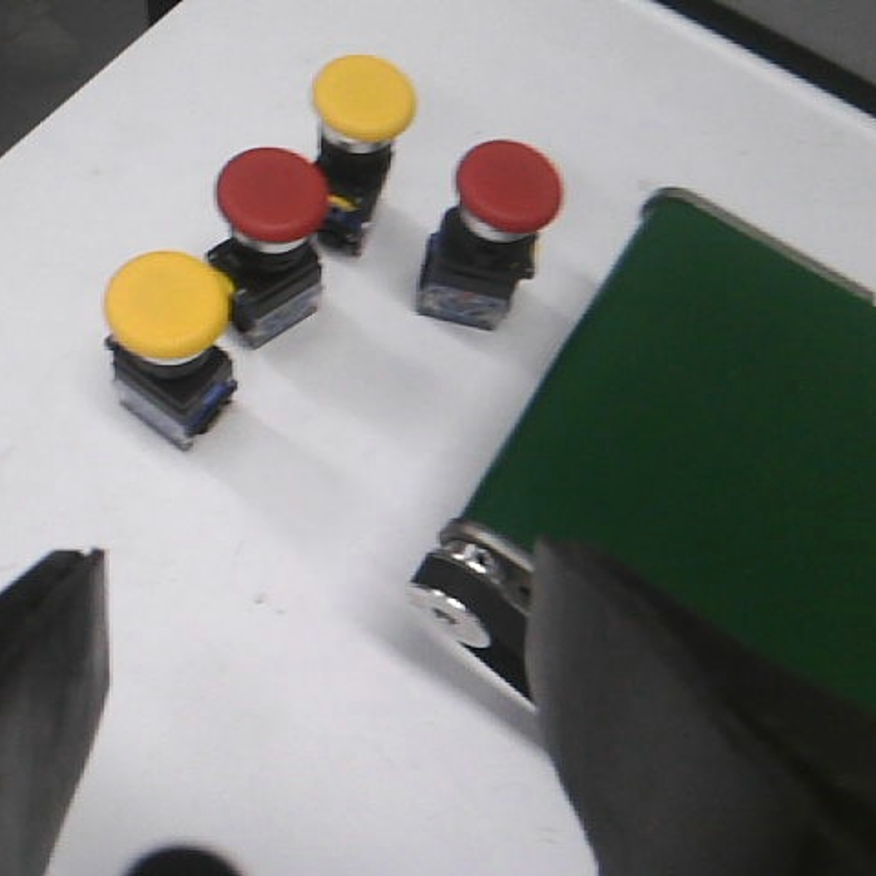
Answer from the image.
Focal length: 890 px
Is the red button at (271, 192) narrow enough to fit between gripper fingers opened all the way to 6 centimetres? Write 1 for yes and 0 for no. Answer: 1
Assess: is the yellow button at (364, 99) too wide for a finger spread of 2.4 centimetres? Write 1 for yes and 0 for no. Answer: 1
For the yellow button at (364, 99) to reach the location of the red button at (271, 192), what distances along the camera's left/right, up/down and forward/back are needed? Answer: Left by 3.2 centimetres; down by 3.9 centimetres; back by 2.4 centimetres
